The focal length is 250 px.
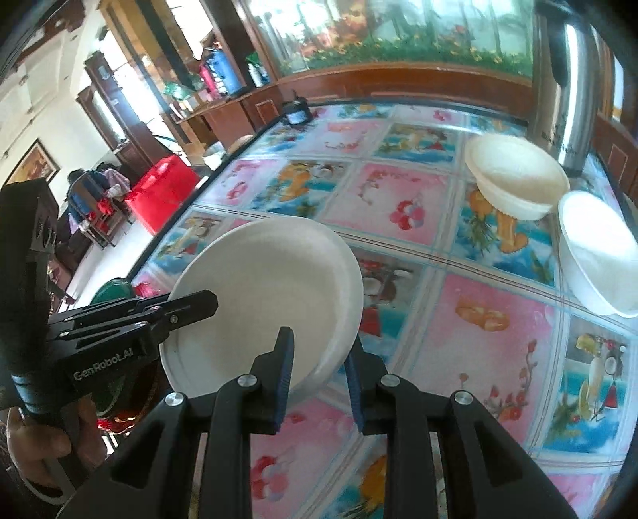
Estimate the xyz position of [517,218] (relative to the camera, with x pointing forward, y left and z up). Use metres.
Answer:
(0.205, -0.227, 0.058)

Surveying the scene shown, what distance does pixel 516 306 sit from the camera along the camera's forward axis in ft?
0.543

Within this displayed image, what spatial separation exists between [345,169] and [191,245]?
265mm

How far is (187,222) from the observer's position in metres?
0.402

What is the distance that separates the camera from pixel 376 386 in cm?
7.6

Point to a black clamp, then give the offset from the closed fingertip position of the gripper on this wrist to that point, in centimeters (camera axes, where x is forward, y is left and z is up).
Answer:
(207, 302), offset (2.7, 7.5, 1.5)

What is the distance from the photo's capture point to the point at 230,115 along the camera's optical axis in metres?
1.270

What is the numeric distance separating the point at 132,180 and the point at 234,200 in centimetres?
447.5

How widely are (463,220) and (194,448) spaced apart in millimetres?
289

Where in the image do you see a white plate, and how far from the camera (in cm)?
[271, 280], 17.0 cm

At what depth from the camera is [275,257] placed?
167 mm

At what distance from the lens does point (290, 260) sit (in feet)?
0.534

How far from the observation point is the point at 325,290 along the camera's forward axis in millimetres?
148

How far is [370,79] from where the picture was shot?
2.947 ft

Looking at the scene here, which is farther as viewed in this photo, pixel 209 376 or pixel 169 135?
pixel 169 135

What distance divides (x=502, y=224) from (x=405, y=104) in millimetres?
373

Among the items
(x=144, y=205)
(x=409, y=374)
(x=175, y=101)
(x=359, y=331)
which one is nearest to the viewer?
(x=409, y=374)

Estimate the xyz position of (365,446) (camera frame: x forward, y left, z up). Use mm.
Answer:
(149, -37, -133)

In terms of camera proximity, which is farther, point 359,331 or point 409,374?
point 359,331
